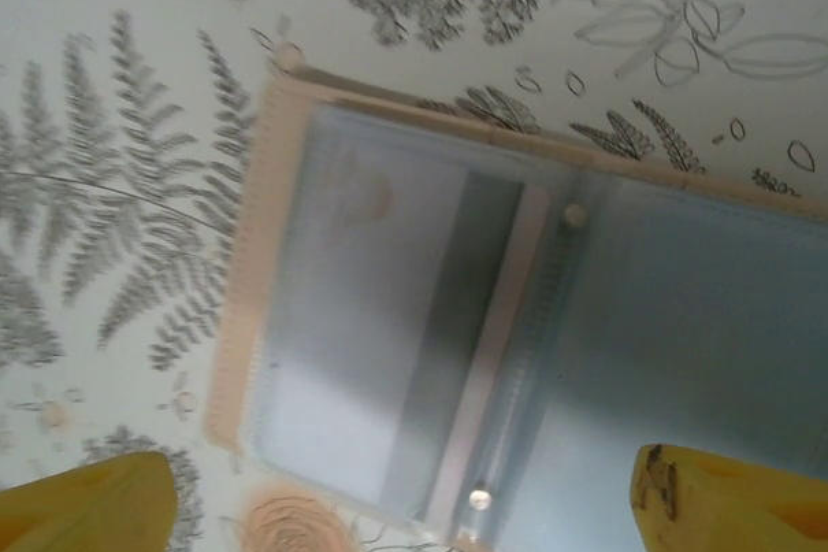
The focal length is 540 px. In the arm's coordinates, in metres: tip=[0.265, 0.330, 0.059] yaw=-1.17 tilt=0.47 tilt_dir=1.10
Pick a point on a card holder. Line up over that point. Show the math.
Card holder: pixel (497, 319)
Where the gripper would land: (448, 408)
Error right in the picture: about 0.011 m
Error up in the picture: about 0.021 m
Picture right, in the arm's axes = (cos(yaw), sin(yaw)) = (cos(-1.17), sin(-1.17)) = (0.390, -0.921)
Picture up, in the arm's axes = (-sin(yaw), cos(yaw)) = (0.921, 0.390)
Move = error right * picture right + error up * picture up = 0.011 * (0.390, -0.921) + 0.021 * (0.921, 0.390) = (0.024, -0.002) m
Goal = tip + move = (0.265, 0.330) + (0.024, -0.002) = (0.289, 0.328) m
Length of the move = sqrt(0.024^2 + (-0.002)^2) = 0.024 m
Already lined up (within 0.02 m)? 0.024 >= 0.02, so no
